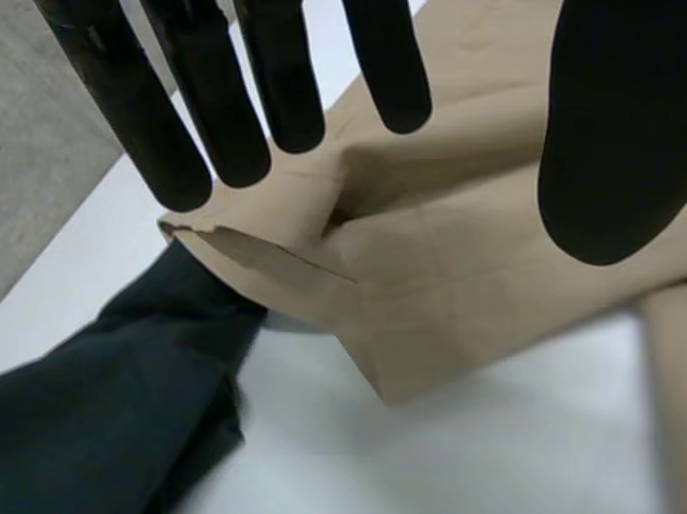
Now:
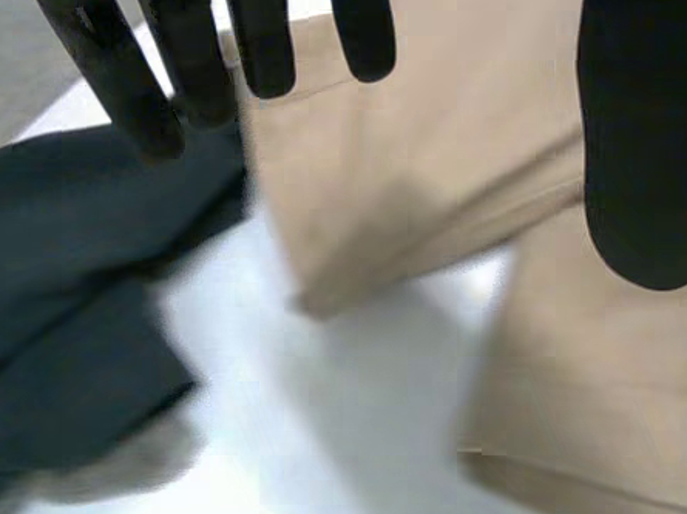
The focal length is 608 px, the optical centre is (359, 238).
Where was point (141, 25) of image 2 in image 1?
[68, 221]
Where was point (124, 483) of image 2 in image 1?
out of view
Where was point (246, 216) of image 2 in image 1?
[238, 443]
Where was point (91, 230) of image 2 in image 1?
out of view
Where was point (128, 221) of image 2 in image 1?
[74, 501]
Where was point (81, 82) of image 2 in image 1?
[6, 300]
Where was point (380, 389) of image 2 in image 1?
out of view
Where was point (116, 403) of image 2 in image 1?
out of view
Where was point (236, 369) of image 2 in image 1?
out of view
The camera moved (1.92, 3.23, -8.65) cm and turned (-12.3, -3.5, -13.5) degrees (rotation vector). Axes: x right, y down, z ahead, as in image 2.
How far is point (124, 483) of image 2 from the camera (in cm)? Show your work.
Same point in image 1: out of view, so can't triangulate
Depth ≈ 29.5 cm
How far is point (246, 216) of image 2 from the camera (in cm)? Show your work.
Same point in image 1: (238, 443)
Lens distortion: small
With the camera's turn undone = (238, 443) rotated by (12.3, 3.5, 13.5) degrees = (253, 278)
Disparity in y = 278 - 216 = 62 px
Pixels from centre = 278 - 238 = 40 px
Depth = (focal length × move down - pixels from centre × move ahead) / disparity = (608 × 3.23 - 40 × (-8.65)) / 62 = (1963.84 - (-346)) / 62 = 2309.84 / 62 = 37.3 cm
